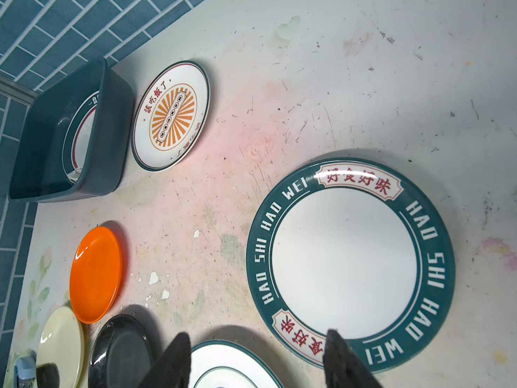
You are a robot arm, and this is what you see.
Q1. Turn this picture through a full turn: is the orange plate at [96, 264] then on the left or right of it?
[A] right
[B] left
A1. B

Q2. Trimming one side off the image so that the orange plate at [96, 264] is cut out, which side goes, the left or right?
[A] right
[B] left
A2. B

